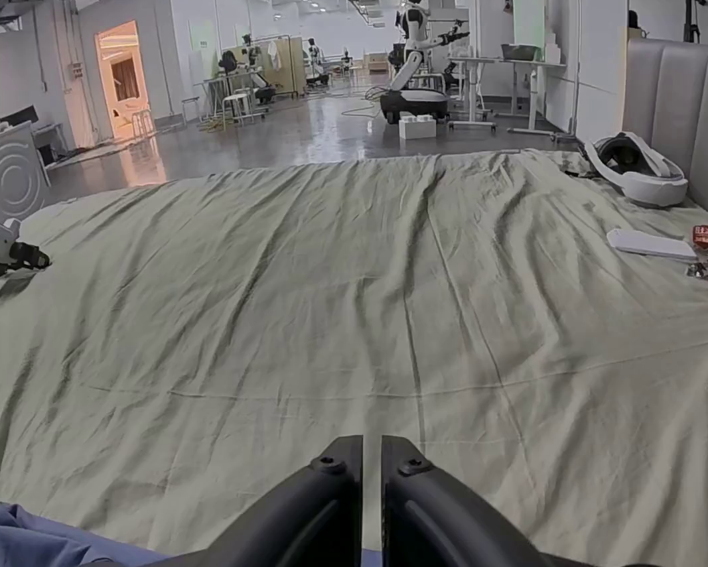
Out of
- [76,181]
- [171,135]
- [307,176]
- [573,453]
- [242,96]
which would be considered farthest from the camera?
[171,135]

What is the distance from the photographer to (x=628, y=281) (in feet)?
1.34

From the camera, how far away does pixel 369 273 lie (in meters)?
0.48

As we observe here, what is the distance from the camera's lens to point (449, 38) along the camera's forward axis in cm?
328.1

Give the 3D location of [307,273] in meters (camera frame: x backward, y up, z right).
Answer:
(-0.497, 0.014, -0.061)

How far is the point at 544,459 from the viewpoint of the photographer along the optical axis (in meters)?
0.25

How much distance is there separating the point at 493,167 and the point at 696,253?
49.1 cm

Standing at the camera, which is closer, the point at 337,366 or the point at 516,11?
the point at 337,366

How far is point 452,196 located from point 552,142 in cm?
306.0

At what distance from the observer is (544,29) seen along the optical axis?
2.71 metres

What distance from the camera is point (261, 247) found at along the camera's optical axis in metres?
0.57

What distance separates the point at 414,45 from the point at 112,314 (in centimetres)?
389.3

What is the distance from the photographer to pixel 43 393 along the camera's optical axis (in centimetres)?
33.3

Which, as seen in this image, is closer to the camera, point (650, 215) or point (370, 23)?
point (650, 215)

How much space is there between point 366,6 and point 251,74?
233.5cm

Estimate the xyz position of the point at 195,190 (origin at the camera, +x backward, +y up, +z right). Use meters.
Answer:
(-0.888, 0.231, -0.396)

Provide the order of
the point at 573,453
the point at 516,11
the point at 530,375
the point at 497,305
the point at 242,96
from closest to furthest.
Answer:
the point at 573,453 → the point at 530,375 → the point at 497,305 → the point at 516,11 → the point at 242,96

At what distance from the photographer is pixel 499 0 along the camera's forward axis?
4122 mm

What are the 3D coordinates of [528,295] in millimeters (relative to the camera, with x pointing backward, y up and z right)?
(-411, -14, 201)

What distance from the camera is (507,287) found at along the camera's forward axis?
0.43 meters

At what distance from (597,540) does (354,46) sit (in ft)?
23.28

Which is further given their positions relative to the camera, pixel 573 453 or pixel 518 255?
pixel 518 255

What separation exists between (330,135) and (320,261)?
12.302ft
